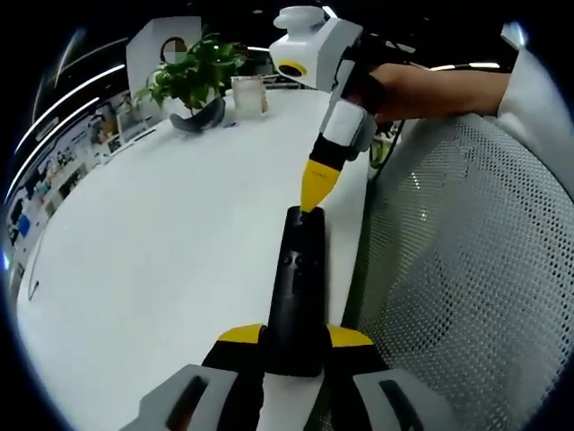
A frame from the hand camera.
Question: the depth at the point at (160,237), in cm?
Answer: It's roughly 18.3 cm from the lens.

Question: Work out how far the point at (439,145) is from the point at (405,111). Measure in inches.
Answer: Best guess: 1.9 in.

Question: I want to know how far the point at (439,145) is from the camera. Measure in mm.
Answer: The camera is 133 mm from the point at (439,145).

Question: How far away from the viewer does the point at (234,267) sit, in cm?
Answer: Close to 15.9 cm.

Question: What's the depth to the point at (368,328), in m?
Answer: 0.126 m, roughly.

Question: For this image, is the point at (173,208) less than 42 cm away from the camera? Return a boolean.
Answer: true

